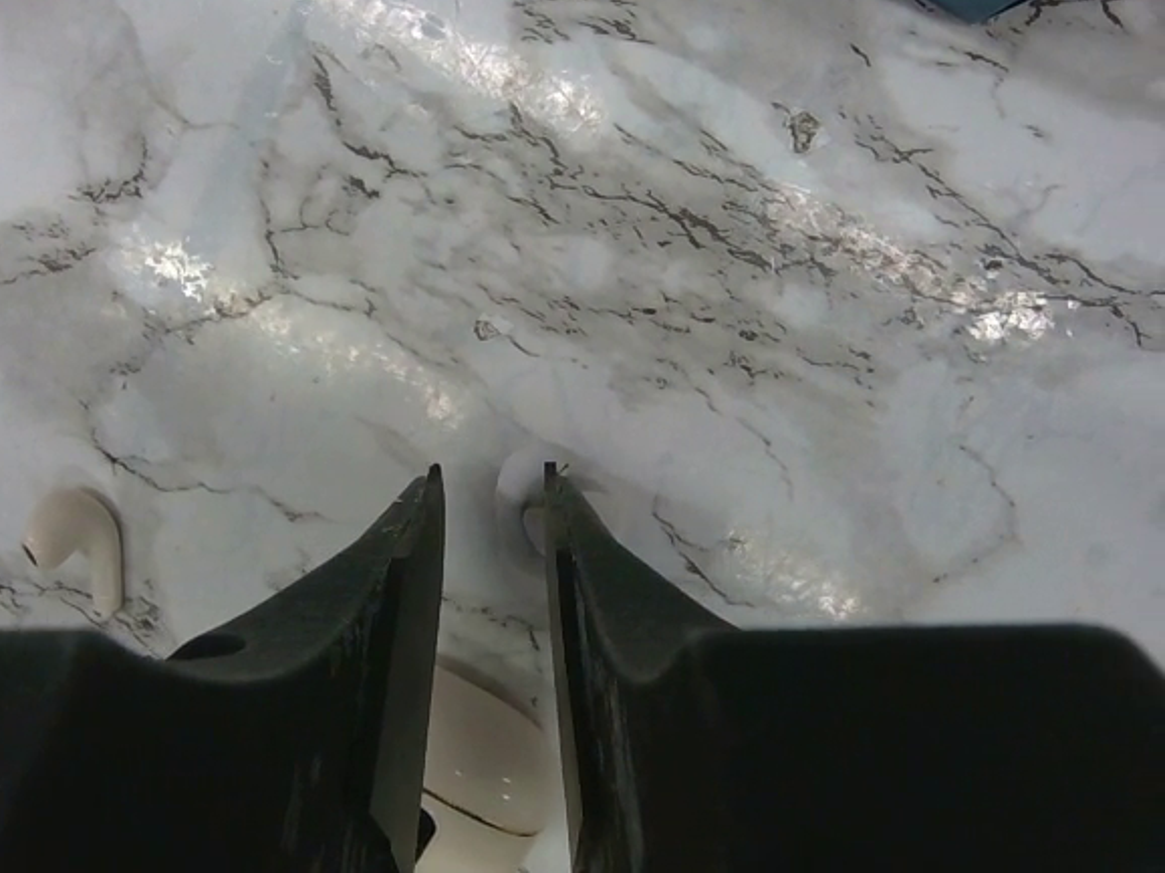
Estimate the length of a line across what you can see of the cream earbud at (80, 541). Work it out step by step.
Physical size: about 2.4 cm
Edges: (36, 506), (121, 574)
Size in pixels = sqrt((121 - 36)^2 + (574 - 506)^2) = 109 px
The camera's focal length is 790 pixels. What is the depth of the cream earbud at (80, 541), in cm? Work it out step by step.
Distance from the camera = focal length * physical size / size in pixels = 790 * 2.4 / 109 = 17.4 cm
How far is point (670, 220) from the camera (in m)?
0.150
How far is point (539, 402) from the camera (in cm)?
16.1
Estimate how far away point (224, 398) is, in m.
0.171
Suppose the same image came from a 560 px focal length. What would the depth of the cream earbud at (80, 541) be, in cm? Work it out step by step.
Distance from the camera = focal length * physical size / size in pixels = 560 * 2.4 / 109 = 12.3 cm
